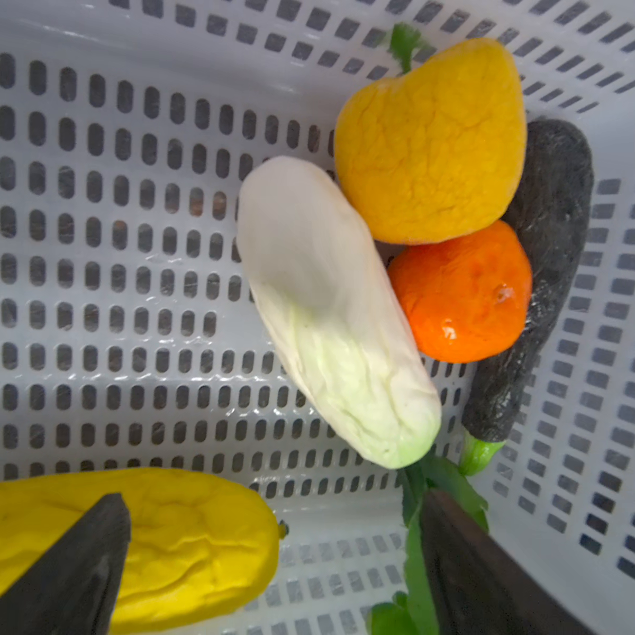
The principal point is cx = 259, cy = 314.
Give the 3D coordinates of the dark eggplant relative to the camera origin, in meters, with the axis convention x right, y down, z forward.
(0.119, -0.040, 0.151)
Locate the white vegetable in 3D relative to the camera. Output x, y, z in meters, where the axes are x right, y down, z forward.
(0.022, 0.001, 0.120)
